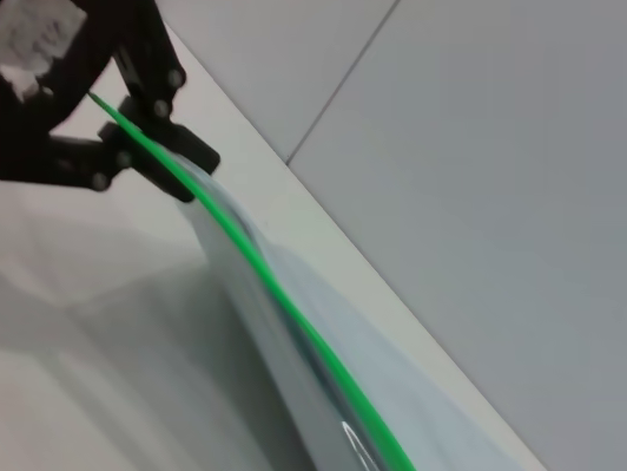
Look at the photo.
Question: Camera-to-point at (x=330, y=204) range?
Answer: I'd estimate 567 mm.

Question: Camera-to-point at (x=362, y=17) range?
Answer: I'd estimate 527 mm.

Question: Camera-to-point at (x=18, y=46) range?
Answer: I'd estimate 158 mm.

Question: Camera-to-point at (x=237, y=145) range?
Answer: I'd estimate 556 mm.

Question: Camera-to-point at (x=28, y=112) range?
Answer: I'd estimate 163 mm.

